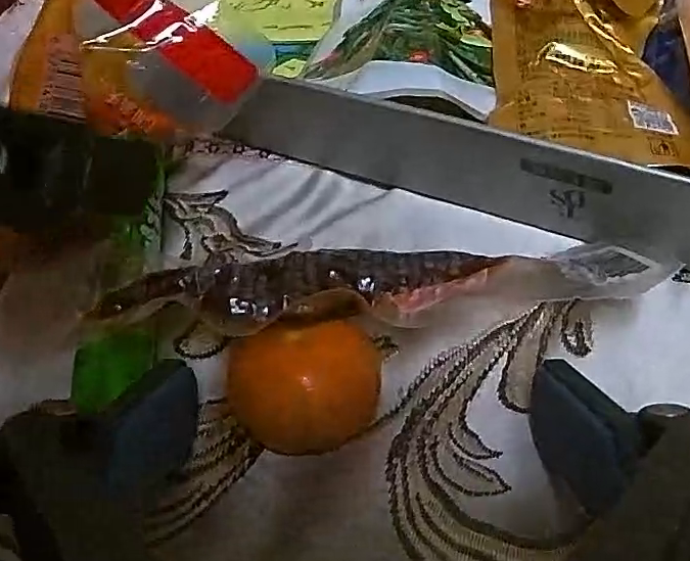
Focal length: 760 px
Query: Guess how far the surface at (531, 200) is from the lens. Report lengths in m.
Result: Looks like 0.193 m.
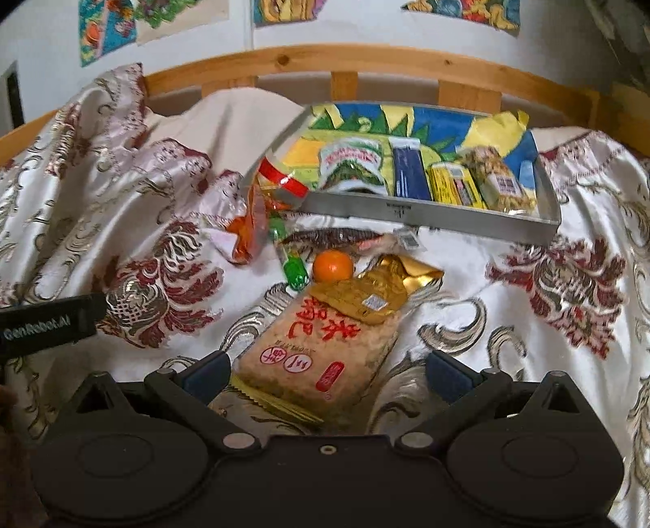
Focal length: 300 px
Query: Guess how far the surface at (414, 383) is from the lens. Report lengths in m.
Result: Looks like 0.142 m.
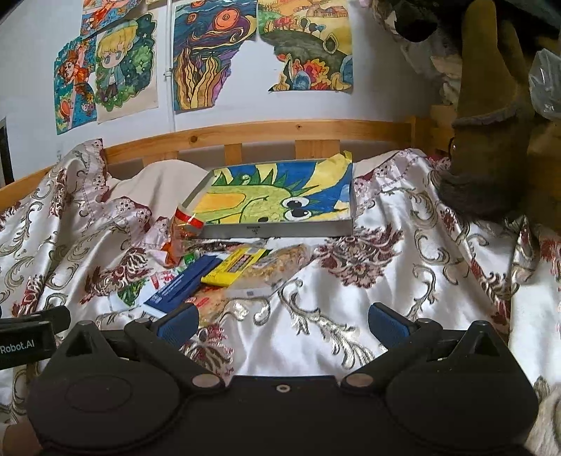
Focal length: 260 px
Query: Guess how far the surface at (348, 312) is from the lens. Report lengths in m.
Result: Looks like 0.262 m.
